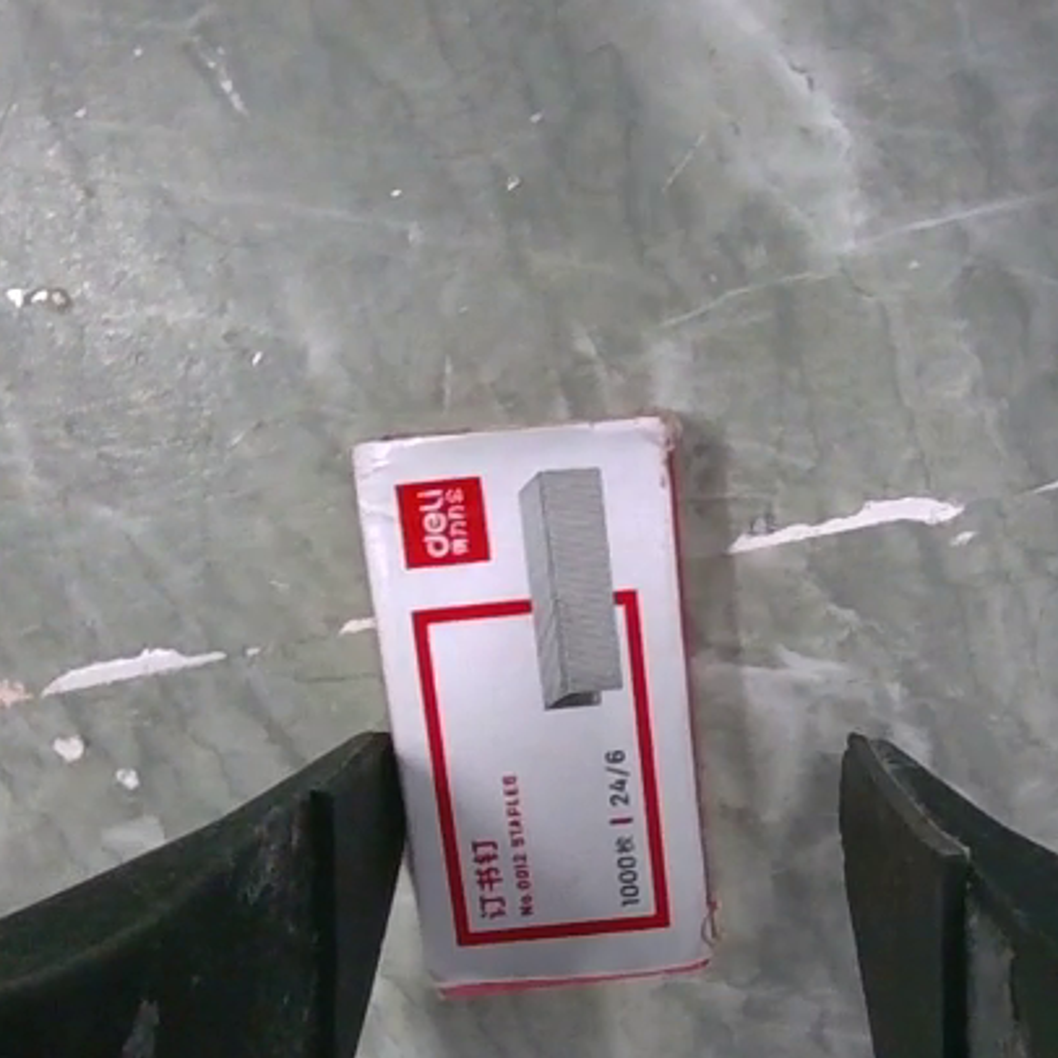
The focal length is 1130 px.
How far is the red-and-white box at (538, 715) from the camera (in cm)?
14.5
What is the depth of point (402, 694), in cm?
14.0
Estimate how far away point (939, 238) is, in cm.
14.2
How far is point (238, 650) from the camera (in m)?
0.150
